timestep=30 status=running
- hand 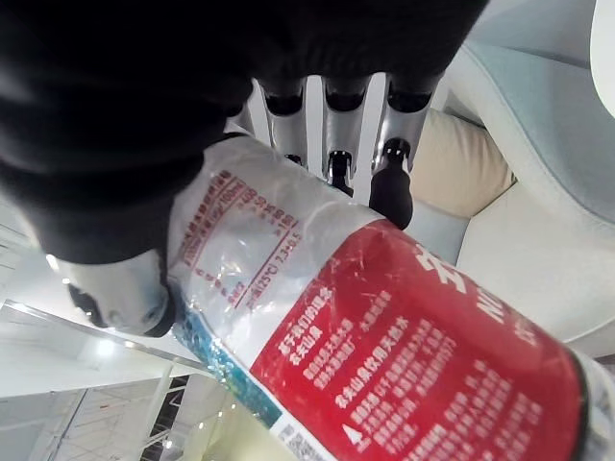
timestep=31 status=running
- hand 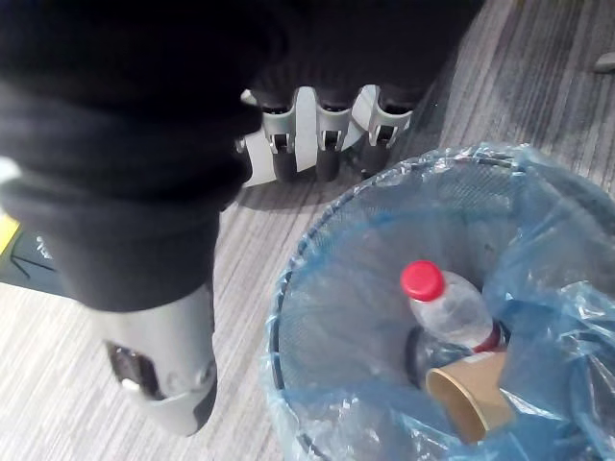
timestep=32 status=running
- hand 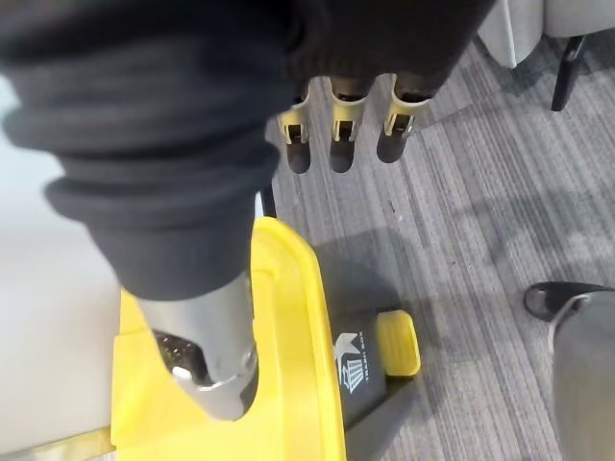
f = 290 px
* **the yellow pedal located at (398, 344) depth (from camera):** 52.4 cm.
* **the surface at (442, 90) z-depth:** 63.1 cm.
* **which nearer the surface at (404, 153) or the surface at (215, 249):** The surface at (215, 249).
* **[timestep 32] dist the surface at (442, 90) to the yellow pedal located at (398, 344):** 54.6 cm.
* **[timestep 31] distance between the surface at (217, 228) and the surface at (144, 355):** 3.6 cm.
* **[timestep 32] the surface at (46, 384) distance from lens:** 33.6 cm.
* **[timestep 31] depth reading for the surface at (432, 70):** 8.4 cm.
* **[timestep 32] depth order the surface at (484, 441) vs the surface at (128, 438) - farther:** The surface at (484, 441).
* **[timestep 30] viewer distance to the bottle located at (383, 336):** 6.3 cm.
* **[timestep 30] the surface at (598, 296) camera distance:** 44.1 cm.
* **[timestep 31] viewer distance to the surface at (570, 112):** 47.7 cm.
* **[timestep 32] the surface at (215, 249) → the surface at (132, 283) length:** 1.9 cm.
